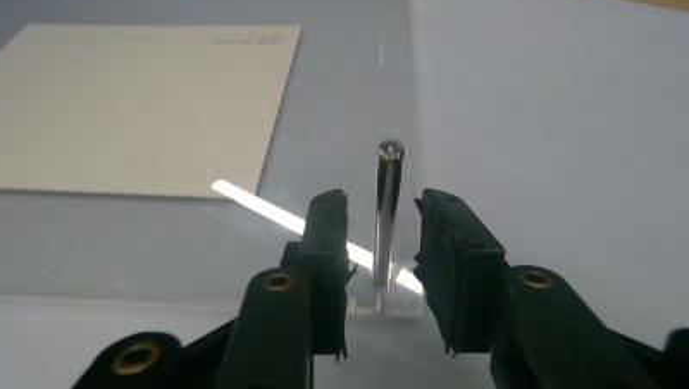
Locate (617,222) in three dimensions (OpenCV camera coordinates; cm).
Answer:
(11.1, 1.2, 14.9)

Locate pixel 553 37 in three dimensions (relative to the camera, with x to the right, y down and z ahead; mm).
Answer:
(128, -96, 225)

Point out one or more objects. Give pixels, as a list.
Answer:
- upright metal pin (386,214)

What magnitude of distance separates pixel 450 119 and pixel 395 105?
29 millimetres

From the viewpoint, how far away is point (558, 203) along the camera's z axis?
0.509ft

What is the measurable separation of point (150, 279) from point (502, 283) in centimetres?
12.7

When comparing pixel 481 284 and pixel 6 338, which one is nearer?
pixel 481 284

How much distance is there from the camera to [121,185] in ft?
0.56

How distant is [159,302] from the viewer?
0.14m

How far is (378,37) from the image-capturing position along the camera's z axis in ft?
0.76

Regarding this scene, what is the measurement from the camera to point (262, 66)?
8.56 inches

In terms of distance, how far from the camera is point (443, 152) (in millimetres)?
174

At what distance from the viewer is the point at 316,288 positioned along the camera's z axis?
7.4 cm

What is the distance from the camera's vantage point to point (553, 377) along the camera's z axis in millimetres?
50

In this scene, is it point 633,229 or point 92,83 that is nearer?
point 633,229

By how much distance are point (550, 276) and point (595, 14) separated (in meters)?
0.25

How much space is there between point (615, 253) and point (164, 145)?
20.2cm

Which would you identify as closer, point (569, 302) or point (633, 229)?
point (569, 302)
